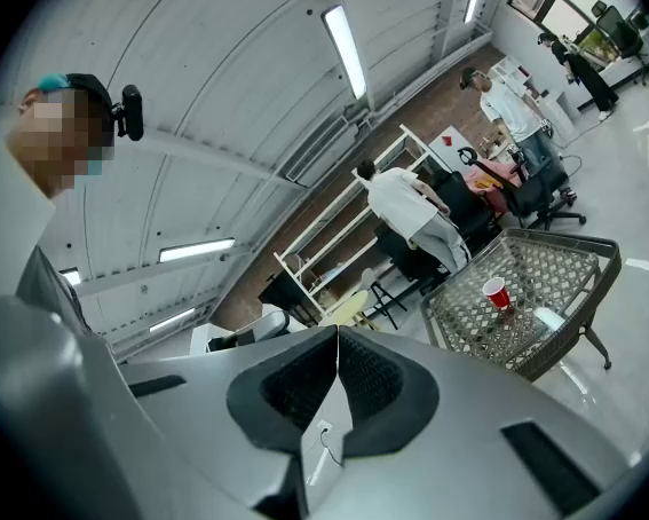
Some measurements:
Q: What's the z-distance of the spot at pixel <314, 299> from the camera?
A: 2.95 m.
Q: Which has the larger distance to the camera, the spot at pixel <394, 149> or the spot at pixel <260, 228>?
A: The spot at pixel <260, 228>.
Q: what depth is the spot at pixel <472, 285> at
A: 0.58 m.
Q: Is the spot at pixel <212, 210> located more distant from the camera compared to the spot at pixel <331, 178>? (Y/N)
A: N.
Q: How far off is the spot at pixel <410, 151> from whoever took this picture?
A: 2.35 m.
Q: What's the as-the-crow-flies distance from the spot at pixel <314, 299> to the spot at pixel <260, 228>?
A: 2.01 m.
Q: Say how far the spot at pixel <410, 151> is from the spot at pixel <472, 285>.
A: 2.73 m.
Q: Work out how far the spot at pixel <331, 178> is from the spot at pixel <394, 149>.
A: 1.23 m.
